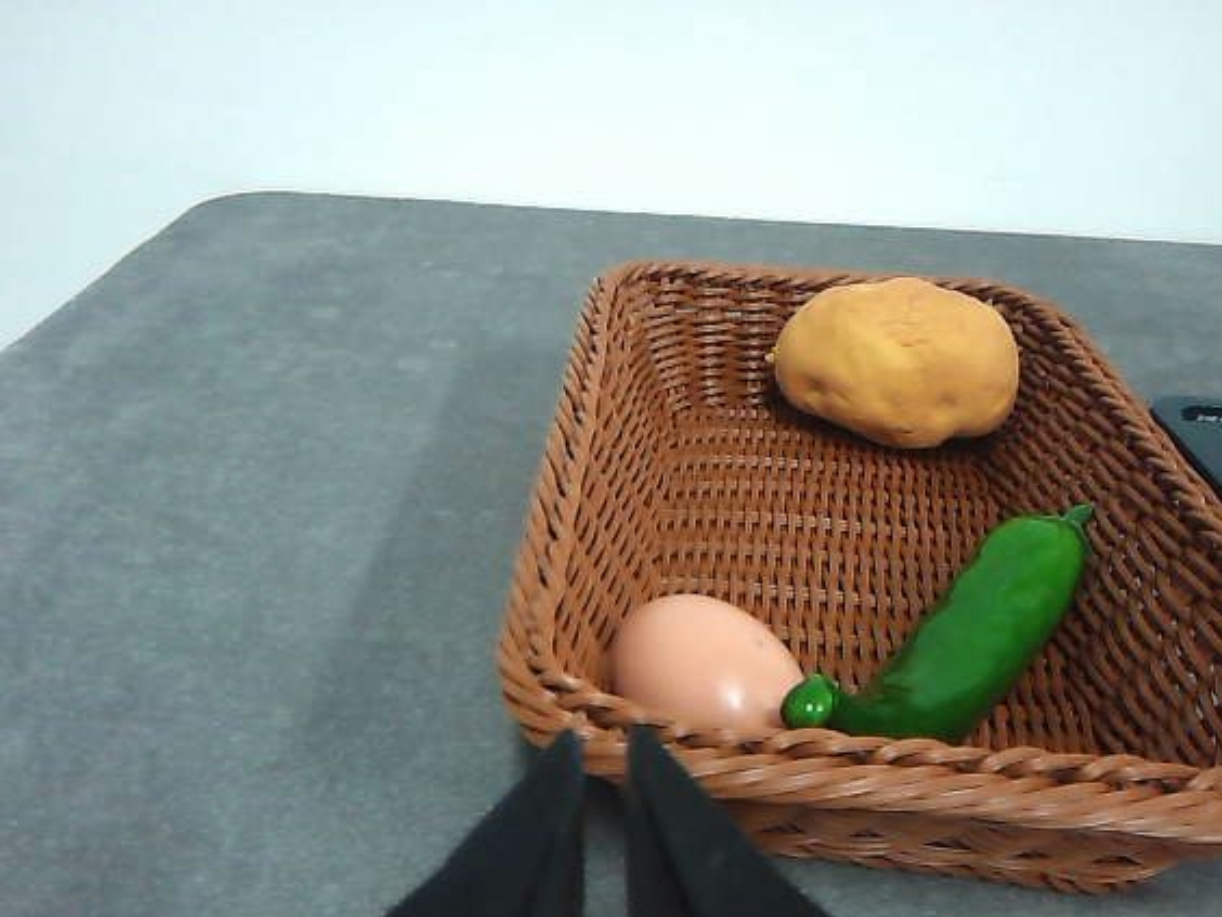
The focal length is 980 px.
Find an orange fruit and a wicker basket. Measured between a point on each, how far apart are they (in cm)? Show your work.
Orange fruit: at (898, 360), depth ≈ 37.0 cm
Wicker basket: at (612, 434), depth ≈ 33.1 cm
Offset in the image plane ≈ 11.2 cm
Depth offset = 37.0 - 33.1 = 3.9 cm
Straight-line distance = √(offset in the image plane² + depth offset²) = √(11.2² + 3.9²) = 11.9 cm
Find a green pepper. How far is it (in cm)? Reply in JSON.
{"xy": [969, 634], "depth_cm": 26.9}
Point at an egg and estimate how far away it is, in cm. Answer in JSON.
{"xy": [703, 662], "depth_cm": 24.0}
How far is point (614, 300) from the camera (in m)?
0.40
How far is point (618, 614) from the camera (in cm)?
28.7
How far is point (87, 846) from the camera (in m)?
0.24
